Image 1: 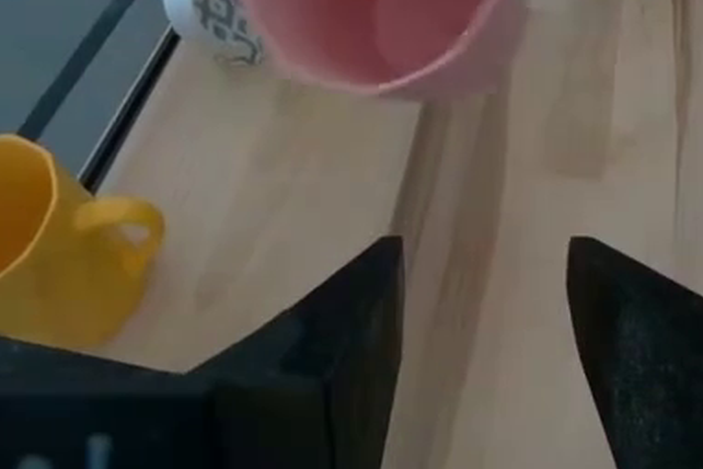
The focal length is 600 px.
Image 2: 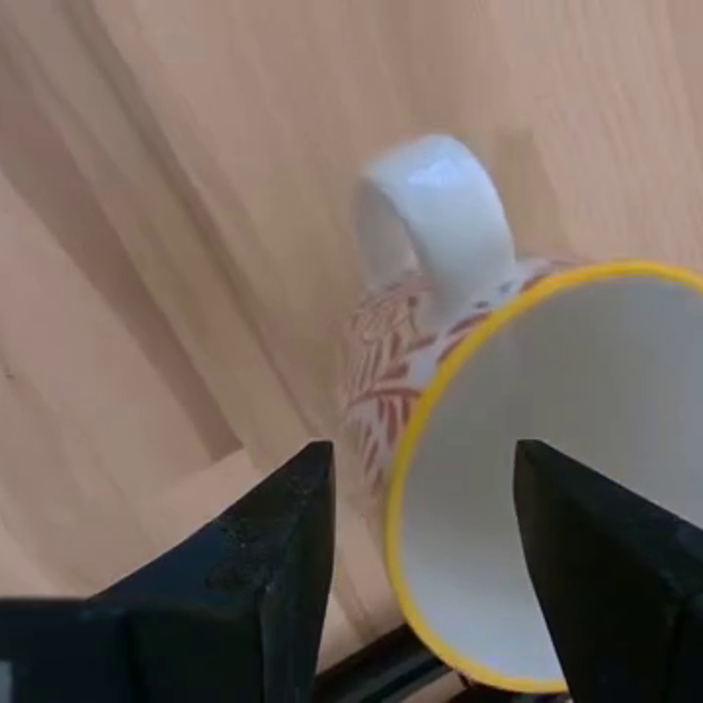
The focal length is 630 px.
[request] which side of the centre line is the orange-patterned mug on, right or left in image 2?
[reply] right
